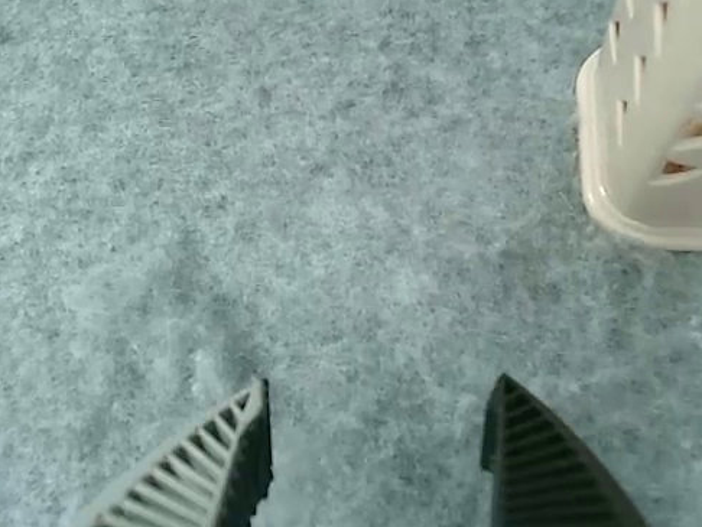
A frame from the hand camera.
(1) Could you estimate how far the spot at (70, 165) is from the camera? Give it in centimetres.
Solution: It's 22.1 centimetres away.
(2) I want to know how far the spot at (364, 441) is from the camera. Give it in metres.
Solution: 0.169 metres.
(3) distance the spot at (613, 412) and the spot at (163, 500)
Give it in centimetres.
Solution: approx 11.8 centimetres
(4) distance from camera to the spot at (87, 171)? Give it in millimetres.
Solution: It's about 219 millimetres away.
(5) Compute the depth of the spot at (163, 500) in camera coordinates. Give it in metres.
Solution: Approximately 0.091 metres.
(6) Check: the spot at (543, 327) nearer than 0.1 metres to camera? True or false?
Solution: false
